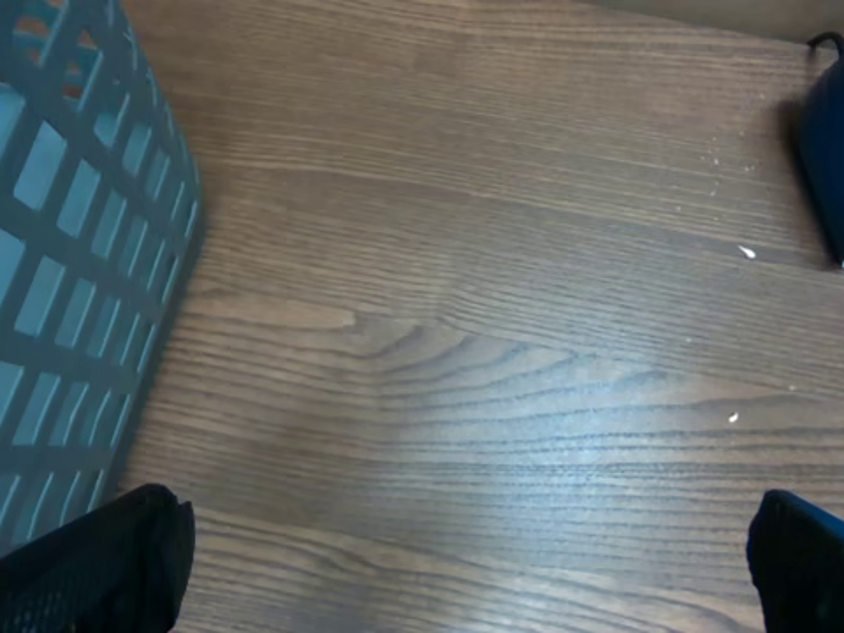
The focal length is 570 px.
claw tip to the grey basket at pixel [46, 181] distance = 6.8 in.
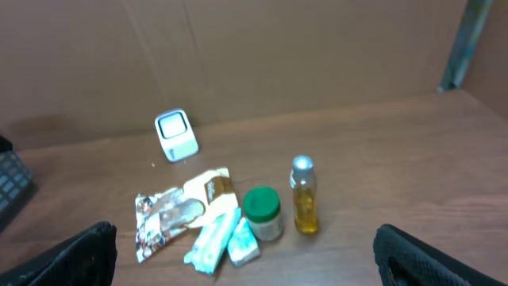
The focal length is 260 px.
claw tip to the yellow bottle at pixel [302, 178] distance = 12.7 in.
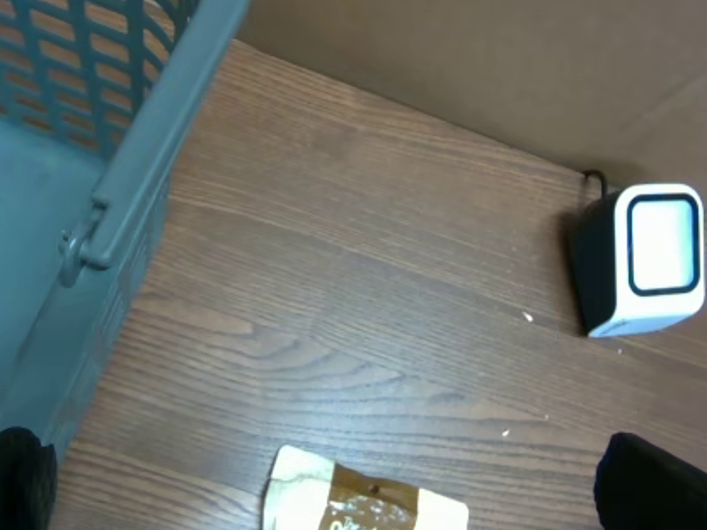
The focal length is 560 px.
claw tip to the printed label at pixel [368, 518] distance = 13.6 in.
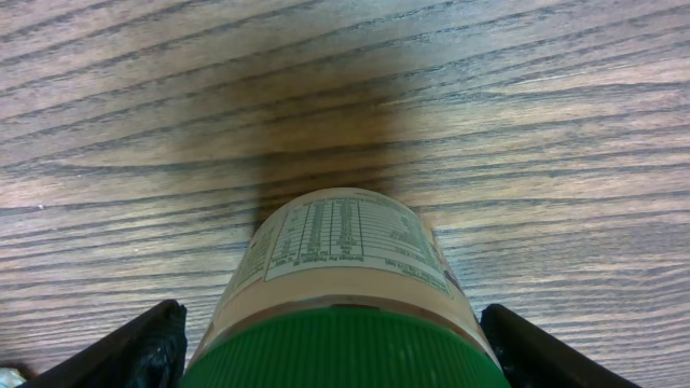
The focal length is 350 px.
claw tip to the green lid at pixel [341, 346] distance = 1.6 in.
